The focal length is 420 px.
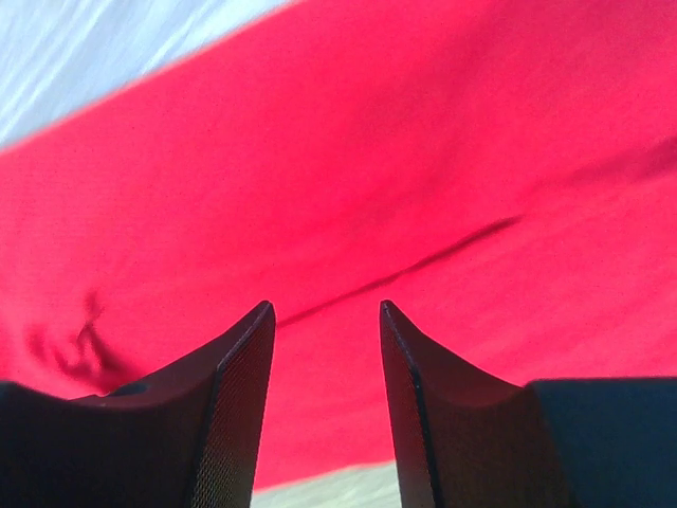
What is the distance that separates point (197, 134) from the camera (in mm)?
187

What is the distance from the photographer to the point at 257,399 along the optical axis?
0.118 meters

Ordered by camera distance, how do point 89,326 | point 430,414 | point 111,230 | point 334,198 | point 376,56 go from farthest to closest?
point 89,326 > point 111,230 > point 334,198 > point 376,56 > point 430,414

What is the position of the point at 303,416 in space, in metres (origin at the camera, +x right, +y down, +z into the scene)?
(-0.024, 0.100, 0.259)

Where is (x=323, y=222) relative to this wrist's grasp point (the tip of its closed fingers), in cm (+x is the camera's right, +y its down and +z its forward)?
(-0.3, -3.6, 5.0)

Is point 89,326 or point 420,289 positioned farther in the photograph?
point 89,326

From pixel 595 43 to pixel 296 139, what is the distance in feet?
0.398

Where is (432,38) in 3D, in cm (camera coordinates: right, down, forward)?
(3.5, -8.4, 15.9)

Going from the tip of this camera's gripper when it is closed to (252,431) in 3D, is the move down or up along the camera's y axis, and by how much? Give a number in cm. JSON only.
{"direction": "down", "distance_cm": 2.8}

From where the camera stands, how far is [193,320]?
235mm

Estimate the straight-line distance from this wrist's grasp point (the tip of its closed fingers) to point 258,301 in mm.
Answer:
85

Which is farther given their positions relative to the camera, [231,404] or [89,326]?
[89,326]

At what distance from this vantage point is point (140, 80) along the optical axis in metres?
0.180

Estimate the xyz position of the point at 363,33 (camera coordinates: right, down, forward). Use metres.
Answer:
(0.009, -0.087, 0.161)

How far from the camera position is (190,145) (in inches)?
7.47

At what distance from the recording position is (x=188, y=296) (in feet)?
0.751

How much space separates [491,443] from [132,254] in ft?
0.713

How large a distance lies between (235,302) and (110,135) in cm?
10.1

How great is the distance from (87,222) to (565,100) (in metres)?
0.232

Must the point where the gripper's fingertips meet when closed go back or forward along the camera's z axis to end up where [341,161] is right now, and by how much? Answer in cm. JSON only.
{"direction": "forward", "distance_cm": 3.6}

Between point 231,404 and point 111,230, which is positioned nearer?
point 231,404

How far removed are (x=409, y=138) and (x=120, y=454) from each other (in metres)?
0.157

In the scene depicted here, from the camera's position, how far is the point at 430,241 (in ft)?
0.648

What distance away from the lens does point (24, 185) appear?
209mm

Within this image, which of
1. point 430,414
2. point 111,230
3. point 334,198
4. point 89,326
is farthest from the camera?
point 89,326

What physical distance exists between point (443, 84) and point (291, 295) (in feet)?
0.411

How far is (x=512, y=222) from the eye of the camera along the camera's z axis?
188 mm
